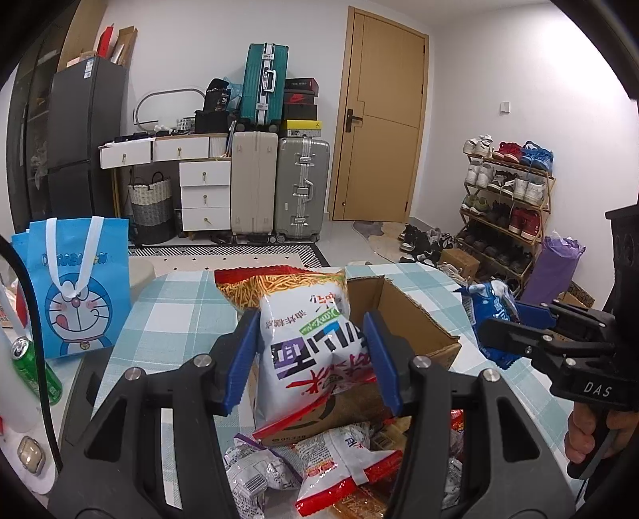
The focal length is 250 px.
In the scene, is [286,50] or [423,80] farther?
[423,80]

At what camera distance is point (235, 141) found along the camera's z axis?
1.697 m

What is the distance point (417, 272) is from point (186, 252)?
1745mm

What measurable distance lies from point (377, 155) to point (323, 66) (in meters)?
1.268

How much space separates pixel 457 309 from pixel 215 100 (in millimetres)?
2069

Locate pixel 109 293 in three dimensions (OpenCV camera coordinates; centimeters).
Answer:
(-47.6, 10.1, 42.5)

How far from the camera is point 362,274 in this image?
61.3 cm

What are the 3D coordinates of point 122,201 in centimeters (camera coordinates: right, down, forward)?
(-197.0, -50.8, 196.2)

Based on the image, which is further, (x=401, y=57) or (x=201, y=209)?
(x=401, y=57)

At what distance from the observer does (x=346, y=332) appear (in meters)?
0.109

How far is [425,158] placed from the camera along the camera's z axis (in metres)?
2.935

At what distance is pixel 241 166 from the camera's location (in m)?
1.800

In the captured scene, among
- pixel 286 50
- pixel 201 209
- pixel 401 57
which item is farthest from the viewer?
pixel 401 57

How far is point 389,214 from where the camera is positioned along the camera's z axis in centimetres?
321.8

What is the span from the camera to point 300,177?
1.908 m

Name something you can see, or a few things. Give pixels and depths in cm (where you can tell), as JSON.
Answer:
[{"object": "blue Doraemon bag", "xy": [76, 288]}, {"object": "shoe rack", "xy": [507, 208], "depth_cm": 157.6}, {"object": "open cardboard box", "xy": [415, 323], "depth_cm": 31.8}, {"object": "green can", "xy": [34, 369]}]

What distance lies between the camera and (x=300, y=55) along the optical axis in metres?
2.016

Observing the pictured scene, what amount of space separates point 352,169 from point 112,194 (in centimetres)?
270.9
